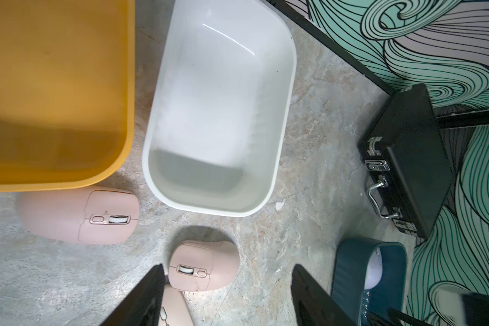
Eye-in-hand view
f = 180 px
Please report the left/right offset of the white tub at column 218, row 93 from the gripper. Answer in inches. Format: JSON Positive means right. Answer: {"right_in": -0.5}
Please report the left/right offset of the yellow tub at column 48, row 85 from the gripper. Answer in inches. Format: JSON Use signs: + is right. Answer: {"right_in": -7.3}
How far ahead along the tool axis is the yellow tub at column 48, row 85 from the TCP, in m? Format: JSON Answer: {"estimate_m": 0.144}
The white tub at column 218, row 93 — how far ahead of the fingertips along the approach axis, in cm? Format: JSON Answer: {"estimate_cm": 22.5}
